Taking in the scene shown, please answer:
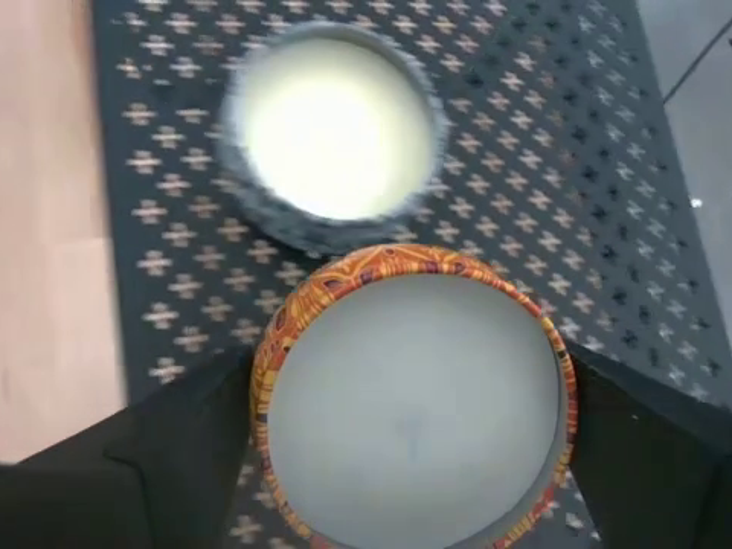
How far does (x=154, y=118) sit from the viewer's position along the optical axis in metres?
0.155

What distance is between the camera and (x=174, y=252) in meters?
0.149

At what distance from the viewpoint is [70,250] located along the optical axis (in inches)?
10.49

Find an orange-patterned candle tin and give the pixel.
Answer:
(414, 388)

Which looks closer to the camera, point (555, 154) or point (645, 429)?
point (645, 429)

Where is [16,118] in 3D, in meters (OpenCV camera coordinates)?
(-0.197, -0.088, 0.271)

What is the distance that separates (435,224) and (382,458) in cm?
10.1

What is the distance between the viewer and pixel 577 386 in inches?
3.67

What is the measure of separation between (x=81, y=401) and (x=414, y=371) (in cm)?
23.5

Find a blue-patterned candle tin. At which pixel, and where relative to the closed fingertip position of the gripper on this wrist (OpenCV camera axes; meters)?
[327, 130], offset (-0.018, -0.059, 0.026)

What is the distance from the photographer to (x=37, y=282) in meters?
0.259

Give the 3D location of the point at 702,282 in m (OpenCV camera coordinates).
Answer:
(0.132, 0.003, 0.196)

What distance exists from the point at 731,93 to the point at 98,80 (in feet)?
6.539

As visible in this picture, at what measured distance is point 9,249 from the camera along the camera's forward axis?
0.849 feet

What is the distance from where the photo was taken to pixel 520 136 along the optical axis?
18.9cm

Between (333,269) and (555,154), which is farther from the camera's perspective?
(555,154)

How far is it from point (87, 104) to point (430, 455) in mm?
291

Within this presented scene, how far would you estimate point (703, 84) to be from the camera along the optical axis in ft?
5.207
